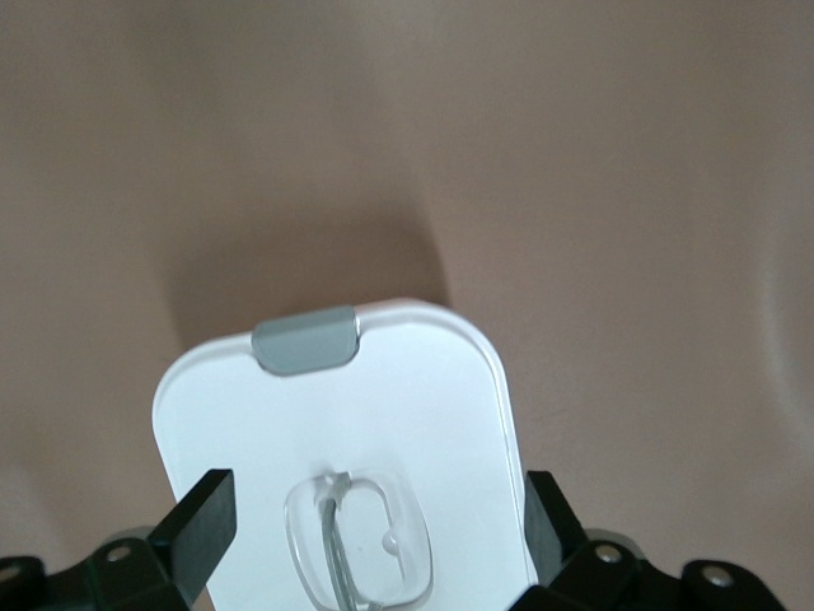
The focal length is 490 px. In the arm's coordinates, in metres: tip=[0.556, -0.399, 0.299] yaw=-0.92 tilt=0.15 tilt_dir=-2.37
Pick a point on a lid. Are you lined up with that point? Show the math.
Lid: at (382, 396)
Going straight down, the gripper lands at: (390, 355)
Error right in the picture ~ -0.006 m
Error up in the picture ~ -0.027 m
Picture right, in the arm's axes = (cos(yaw), sin(yaw)) = (cos(-0.92), sin(-0.92)) = (0.606, -0.796)
Picture up, in the arm's axes = (-sin(yaw), cos(yaw)) = (0.796, 0.606)
Move = error right * picture right + error up * picture up = -0.006 * (0.606, -0.796) + (-0.027) * (0.796, 0.606) = (-0.025, -0.012) m
Target = tip + move = (0.556, -0.399) + (-0.025, -0.012) = (0.531, -0.411) m
Length of the move = sqrt((-0.025)**2 + (-0.012)**2) = 0.028 m
Lined up (within 0.02 m)? 0.028 >= 0.02, so no
